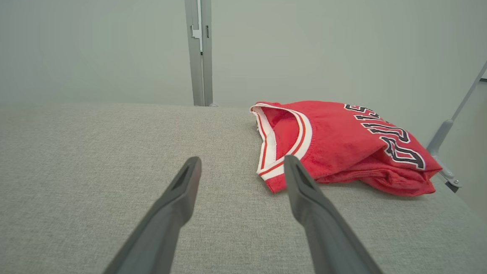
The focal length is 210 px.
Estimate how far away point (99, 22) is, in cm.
64.4
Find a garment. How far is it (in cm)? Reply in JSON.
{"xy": [349, 147], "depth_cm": 24.1}
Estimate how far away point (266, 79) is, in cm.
74.3
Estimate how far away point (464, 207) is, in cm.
25.1
